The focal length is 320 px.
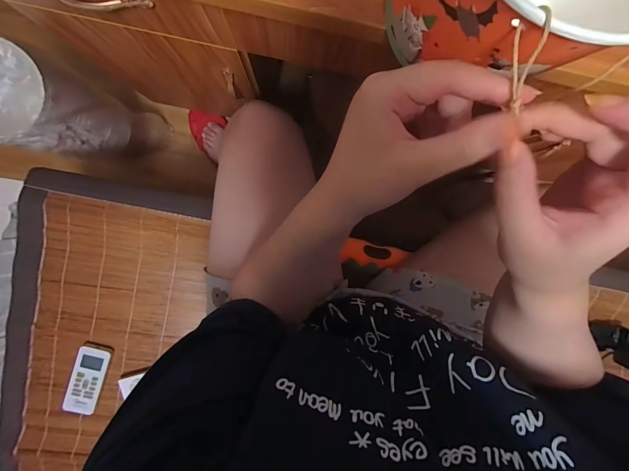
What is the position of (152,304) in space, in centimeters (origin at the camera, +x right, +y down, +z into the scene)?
(-31.0, 13.2, 61.9)

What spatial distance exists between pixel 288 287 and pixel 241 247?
5.38 inches

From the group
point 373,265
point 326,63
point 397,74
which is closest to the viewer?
point 397,74

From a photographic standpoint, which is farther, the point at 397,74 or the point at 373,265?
the point at 373,265

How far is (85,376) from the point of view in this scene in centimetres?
60.2

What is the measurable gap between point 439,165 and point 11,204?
0.734m

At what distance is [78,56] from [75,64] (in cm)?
2.1

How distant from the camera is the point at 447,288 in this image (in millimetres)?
496

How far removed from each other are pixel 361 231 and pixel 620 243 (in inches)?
16.59

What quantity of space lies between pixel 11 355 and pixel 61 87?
507 mm

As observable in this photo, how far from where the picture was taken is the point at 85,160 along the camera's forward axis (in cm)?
78.7

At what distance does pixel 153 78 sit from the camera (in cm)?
79.1

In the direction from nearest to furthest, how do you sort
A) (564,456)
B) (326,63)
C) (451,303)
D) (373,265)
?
(564,456) < (326,63) < (451,303) < (373,265)

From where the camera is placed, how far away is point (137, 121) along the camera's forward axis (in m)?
0.861

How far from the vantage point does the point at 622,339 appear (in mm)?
655

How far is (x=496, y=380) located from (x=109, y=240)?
24.77 inches

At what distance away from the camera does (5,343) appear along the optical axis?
2.000 feet

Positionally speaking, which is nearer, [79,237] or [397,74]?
[397,74]

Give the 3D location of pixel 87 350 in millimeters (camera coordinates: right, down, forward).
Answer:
(-420, 213, 599)

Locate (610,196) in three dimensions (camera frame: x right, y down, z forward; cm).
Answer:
(14.6, -1.9, 15.9)

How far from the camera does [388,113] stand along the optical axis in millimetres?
186

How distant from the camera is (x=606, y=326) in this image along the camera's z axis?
670 mm
